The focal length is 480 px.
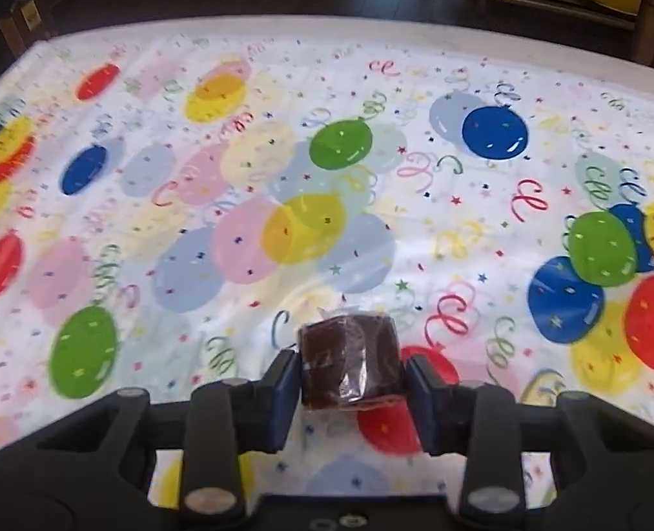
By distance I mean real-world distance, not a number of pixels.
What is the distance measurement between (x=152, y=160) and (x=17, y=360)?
0.506 ft

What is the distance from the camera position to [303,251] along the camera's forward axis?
24.9 cm

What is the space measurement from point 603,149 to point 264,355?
24.4 centimetres

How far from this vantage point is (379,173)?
0.898ft

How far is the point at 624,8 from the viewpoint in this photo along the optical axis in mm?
1352

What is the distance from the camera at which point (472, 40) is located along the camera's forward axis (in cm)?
34.5

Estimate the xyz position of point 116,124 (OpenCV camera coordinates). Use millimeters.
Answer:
(-159, -103, 326)

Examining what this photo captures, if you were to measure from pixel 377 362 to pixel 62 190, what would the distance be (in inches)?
10.31

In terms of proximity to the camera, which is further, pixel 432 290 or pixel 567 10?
pixel 567 10

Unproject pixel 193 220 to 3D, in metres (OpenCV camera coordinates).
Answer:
(-0.077, -0.025, 0.268)

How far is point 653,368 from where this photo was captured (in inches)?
7.56

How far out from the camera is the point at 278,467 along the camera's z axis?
0.630 ft

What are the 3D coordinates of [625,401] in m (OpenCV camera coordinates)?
(0.137, 0.065, 0.186)

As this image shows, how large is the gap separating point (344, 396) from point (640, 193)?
233 millimetres

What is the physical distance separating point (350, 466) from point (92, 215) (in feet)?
0.71

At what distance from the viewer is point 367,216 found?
0.26 metres

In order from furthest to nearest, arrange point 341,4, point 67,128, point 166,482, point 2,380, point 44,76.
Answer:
point 341,4 > point 44,76 > point 67,128 > point 2,380 > point 166,482

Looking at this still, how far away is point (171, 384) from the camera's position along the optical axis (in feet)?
0.71

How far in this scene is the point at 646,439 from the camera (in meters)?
0.07

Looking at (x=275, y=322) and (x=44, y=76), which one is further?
(x=44, y=76)

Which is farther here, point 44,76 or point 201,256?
point 44,76

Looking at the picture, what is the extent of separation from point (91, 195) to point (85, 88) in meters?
0.14

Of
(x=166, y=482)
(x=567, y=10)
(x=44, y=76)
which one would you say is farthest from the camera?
(x=567, y=10)
